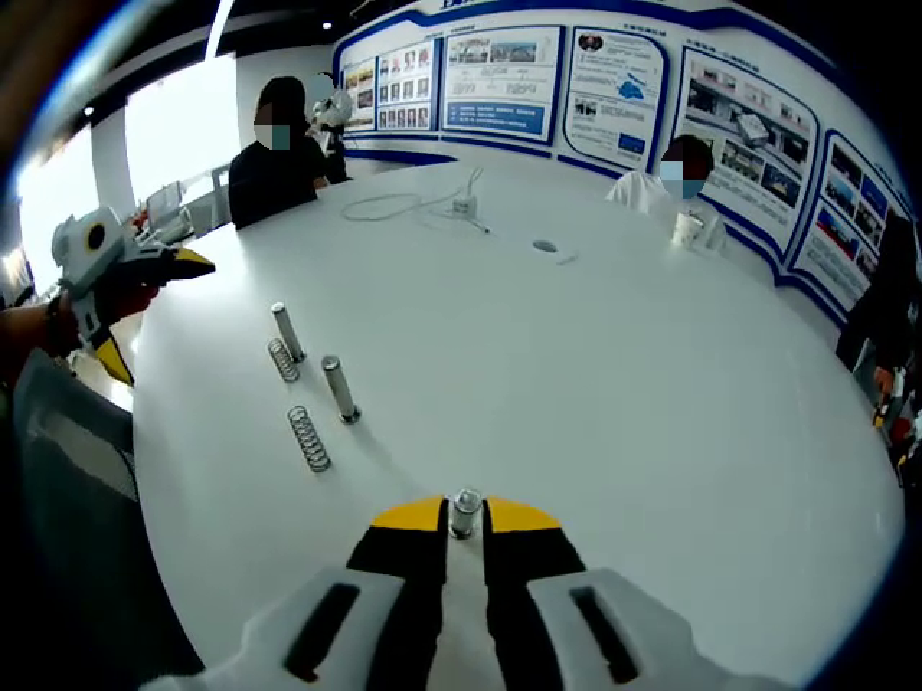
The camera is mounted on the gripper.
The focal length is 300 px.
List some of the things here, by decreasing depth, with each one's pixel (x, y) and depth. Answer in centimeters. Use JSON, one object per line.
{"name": "white paper cup", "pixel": [687, 229], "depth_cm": 53.6}
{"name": "white power adapter", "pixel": [466, 206], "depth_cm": 48.1}
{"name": "metal spring", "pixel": [278, 351], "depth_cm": 24.1}
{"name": "metal spring", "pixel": [304, 429], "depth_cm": 19.3}

